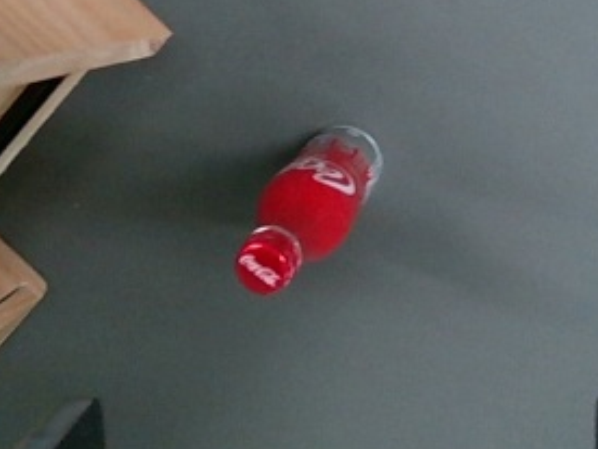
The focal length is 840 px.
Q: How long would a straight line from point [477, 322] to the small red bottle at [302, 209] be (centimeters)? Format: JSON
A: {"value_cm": 21}
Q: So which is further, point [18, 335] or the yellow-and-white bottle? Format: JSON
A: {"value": null}
